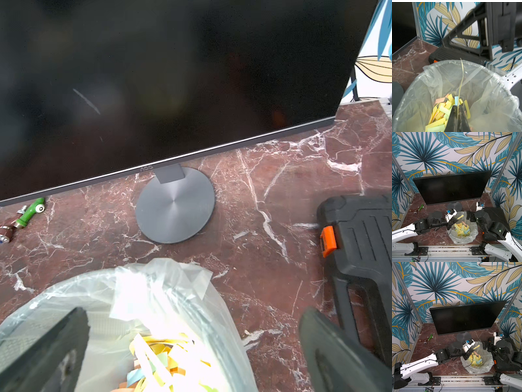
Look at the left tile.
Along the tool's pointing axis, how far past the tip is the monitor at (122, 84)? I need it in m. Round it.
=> 0.22 m.
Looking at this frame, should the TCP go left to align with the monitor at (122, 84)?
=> Yes.
